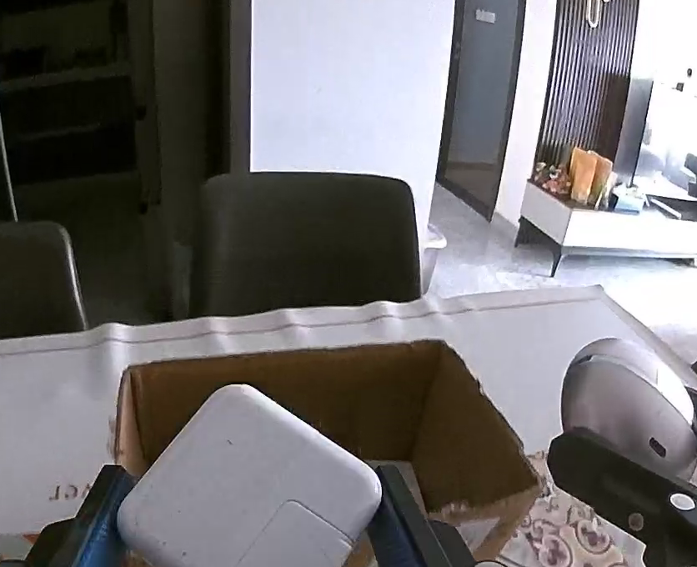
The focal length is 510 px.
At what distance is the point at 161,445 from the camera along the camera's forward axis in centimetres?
34.5

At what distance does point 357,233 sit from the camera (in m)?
0.844

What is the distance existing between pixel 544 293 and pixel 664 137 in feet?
9.444

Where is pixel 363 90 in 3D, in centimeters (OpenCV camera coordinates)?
(5.9, -55.3, 140.6)

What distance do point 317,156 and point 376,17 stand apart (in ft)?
1.475

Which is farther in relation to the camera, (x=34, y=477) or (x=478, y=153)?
(x=478, y=153)

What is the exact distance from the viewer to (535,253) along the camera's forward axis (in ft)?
9.344

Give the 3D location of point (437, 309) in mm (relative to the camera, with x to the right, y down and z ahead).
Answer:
(126, 35, 717)

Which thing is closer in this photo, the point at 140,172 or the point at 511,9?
the point at 140,172

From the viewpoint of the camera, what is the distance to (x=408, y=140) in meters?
1.537

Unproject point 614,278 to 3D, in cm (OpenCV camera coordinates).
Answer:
(152.8, -6.8, 265.9)

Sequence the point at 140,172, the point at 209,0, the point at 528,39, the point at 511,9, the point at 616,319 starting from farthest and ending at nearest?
1. the point at 511,9
2. the point at 528,39
3. the point at 140,172
4. the point at 209,0
5. the point at 616,319

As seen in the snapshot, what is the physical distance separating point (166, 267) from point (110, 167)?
1555mm

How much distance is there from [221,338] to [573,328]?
1.671ft

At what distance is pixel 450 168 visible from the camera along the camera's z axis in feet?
12.555

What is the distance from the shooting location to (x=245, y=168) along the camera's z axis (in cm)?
139.9

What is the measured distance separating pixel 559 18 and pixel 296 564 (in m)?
2.891

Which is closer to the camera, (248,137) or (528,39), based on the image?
(248,137)

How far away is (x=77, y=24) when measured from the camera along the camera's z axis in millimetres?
2359

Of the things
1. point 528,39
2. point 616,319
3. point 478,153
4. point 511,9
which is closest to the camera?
point 616,319

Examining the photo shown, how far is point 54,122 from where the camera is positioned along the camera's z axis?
258.7 centimetres

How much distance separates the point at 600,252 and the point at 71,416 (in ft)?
9.163

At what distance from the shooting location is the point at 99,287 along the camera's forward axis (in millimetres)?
1922
